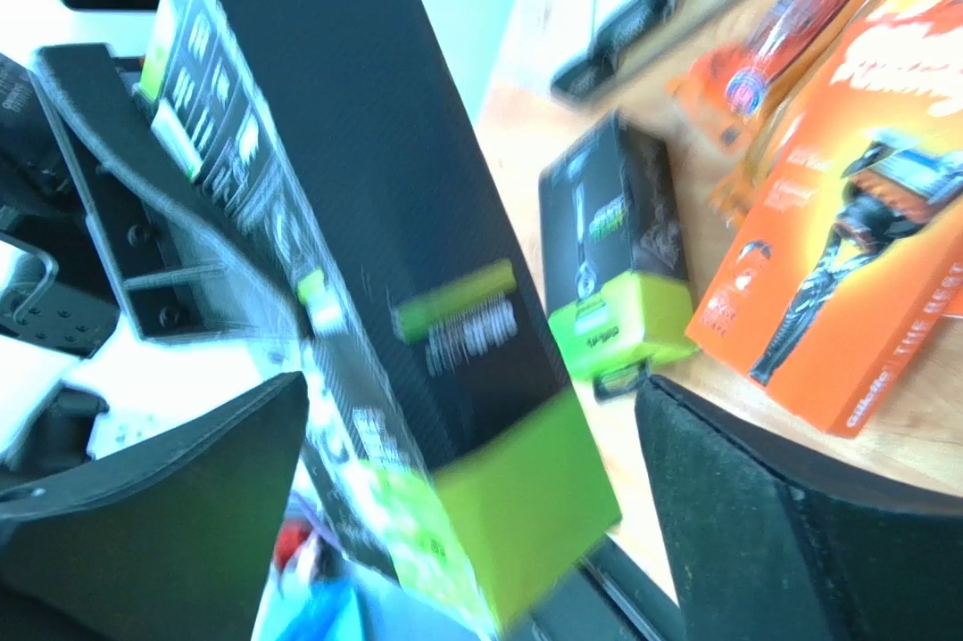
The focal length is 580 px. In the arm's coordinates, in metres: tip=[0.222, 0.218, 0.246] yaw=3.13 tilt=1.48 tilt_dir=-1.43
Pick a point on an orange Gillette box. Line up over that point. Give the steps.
Orange Gillette box: at (916, 154)
Where the gripper would land: (467, 385)
Error right in the image ≈ 0.063 m
Error up in the image ≈ 0.121 m
Image right, in the arm's axes = (cos(yaw), sin(yaw)) = (cos(3.13), sin(3.13)) = (-1.000, 0.012)
Image up, in the arm's axes = (-sin(yaw), cos(yaw)) = (-0.012, -1.000)
Move = error right × image right + error up × image up = 0.063 × (-1.000, 0.012) + 0.121 × (-0.012, -1.000) = (-0.064, -0.120) m
Goal = tip + move = (0.222, 0.218) + (-0.064, -0.120) = (0.158, 0.098) m
Length of the move = √((-0.064)² + (-0.120)²) = 0.136 m
Lined up to begin with (within 0.02 m)? 0.136 ≥ 0.02, so no
